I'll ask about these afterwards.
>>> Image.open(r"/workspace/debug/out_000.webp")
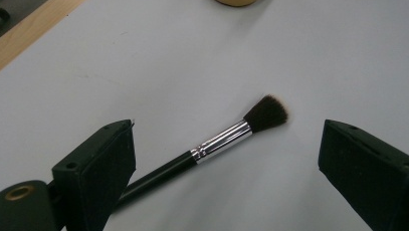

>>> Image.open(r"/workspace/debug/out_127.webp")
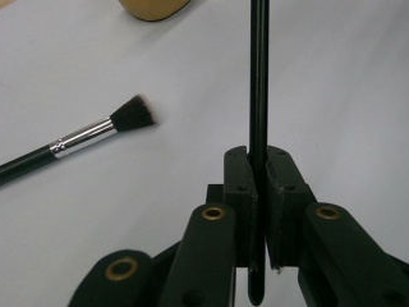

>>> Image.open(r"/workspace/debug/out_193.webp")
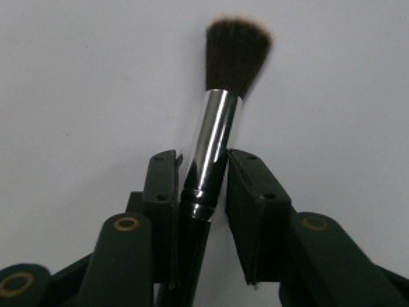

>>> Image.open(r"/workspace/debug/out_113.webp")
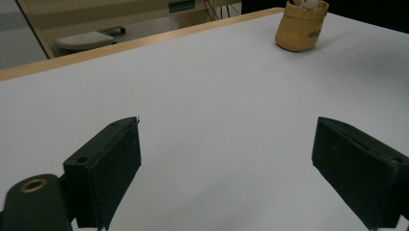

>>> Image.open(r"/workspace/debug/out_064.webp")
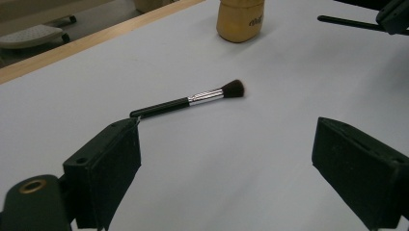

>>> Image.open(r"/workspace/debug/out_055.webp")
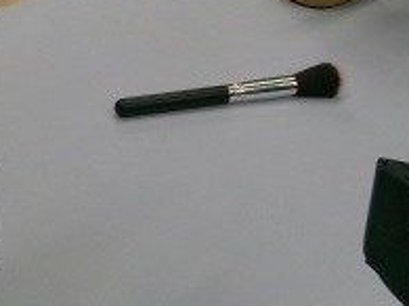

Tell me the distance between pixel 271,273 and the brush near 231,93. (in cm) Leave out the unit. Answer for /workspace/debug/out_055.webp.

13.0

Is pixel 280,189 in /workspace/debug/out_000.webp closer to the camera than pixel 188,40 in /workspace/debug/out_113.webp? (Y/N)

Y

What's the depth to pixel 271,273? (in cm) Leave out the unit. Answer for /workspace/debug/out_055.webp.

21.2

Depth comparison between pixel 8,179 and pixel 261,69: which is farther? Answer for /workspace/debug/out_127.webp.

pixel 8,179

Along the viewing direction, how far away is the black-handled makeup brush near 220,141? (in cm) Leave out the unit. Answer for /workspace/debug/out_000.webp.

15.8

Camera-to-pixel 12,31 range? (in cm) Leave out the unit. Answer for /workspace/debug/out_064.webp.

107.8

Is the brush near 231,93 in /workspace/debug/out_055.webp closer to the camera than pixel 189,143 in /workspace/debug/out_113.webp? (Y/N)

N

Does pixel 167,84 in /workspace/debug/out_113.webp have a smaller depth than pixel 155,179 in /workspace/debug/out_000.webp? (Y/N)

N

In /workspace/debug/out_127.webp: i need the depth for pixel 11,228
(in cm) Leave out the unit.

18.5

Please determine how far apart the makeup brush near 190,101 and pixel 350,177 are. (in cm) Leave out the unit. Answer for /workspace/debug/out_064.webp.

20.6

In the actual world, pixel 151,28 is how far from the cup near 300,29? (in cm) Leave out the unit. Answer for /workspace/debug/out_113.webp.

204.8

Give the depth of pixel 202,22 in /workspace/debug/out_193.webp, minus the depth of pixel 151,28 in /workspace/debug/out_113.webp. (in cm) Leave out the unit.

-201.5

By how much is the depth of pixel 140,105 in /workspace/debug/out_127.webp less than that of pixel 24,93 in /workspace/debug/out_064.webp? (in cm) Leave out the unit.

9.7

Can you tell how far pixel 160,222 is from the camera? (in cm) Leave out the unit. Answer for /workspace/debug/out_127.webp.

17.2

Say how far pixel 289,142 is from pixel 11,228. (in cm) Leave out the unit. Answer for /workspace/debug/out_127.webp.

19.0

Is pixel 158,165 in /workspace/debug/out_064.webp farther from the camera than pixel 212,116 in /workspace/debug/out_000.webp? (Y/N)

Y

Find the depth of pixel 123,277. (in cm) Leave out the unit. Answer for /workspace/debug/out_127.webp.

5.8

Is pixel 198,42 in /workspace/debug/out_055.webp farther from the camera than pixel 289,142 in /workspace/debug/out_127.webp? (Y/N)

Y

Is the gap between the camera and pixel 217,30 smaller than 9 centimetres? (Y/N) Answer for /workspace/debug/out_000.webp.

N

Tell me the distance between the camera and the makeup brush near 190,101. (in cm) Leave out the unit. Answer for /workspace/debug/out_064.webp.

26.4

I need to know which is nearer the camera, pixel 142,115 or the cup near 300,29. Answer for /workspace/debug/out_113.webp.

pixel 142,115

